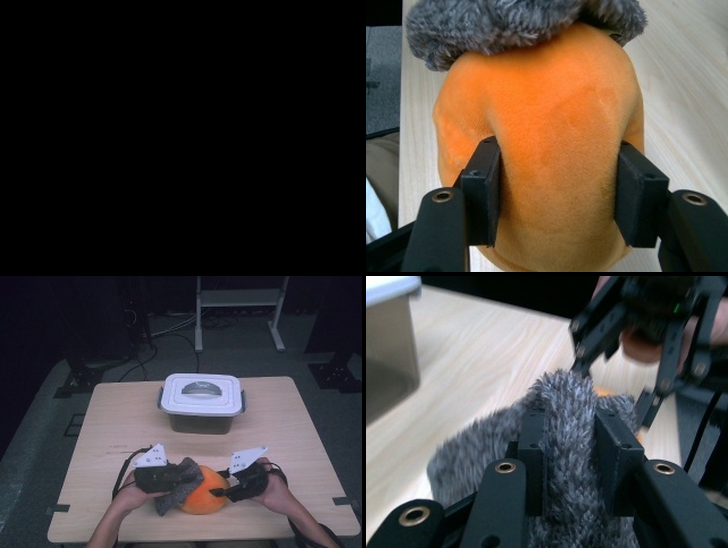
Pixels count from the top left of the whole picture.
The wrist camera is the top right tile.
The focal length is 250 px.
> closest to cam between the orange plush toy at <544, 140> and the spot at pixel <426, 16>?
orange plush toy at <544, 140>
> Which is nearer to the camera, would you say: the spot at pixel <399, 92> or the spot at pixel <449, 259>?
spot at pixel <449, 259>
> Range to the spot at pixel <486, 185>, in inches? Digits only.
2.7
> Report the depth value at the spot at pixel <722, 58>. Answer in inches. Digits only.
10.7
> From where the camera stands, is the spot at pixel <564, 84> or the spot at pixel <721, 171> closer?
spot at pixel <564, 84>
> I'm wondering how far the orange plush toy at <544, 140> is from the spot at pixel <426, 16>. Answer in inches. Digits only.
3.1
